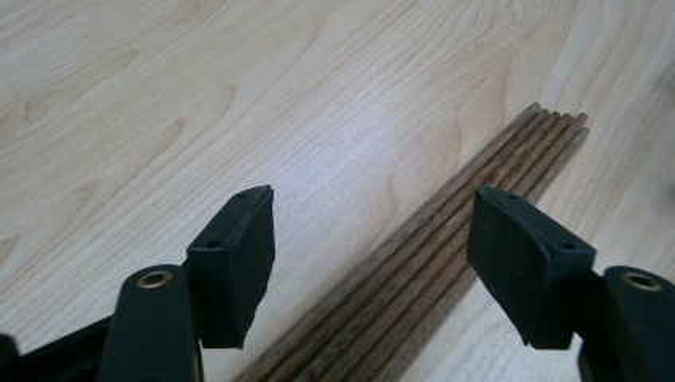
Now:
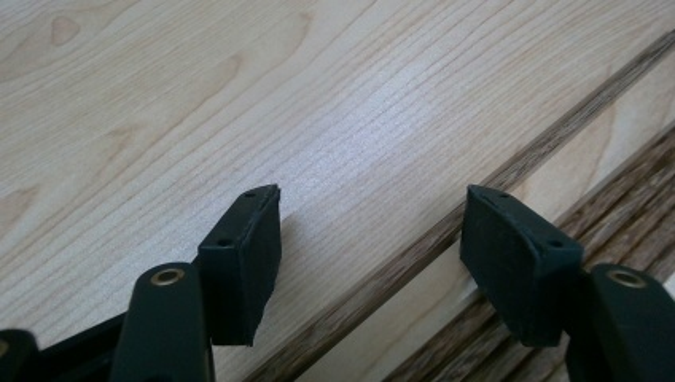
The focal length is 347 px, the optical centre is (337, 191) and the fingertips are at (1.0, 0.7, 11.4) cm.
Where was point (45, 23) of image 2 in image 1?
[19, 105]
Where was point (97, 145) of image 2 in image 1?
[67, 199]
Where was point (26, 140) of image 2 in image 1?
[6, 201]
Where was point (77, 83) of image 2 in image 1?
[47, 152]
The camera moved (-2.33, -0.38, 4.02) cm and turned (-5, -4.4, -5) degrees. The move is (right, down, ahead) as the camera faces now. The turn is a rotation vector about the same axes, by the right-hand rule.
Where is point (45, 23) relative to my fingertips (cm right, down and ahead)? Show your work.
In image 1: (19, 105)
Lens distortion: small
Corrected for the turn = (19, 105) rotated by (5, 4.4, 5) degrees = (66, 53)
Parallax in y = 53 − 23 = 30 px
Pixels from centre = 53 − 191 = -138 px
Depth = (focal length × move down − pixels from centre × move ahead) / parallax = (347 × (-0.38) − (-138) × 4.02) / 30 = (-131.86 − (-554.76)) / 30 = 422.9 / 30 = 14.1 cm
Right of the camera ≈ -12.0 cm
Down from the camera ≈ -6.9 cm
Offset = (right, down, depth) − fingertips = (-12.0, -6.9, 14.1) − (1.0, 0.7, 11.4) = (-13.0, -7.6, 2.7) cm
Between the fingers? no
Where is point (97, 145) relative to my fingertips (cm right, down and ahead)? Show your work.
In image 1: (67, 199)
Lens distortion: small, but there's too little parallax to triangulate reliably
Estimated depth ≈ 12.0 cm
Right of the camera = (x − centre x) × depth / focal length = (97 − 337) × 12.0 / 347 = -8.3 cm
Down from the camera = (y − centre y) × depth / focal length = (145 − 191) × 12.0 / 347 = -1.6 cm
Offset = (right, down, depth) − fingertips = (-8.3, -1.6, 12.0) − (1.0, 0.7, 11.4) = (-9.3, -2.3, 0.6) cm
Between the fingers? no
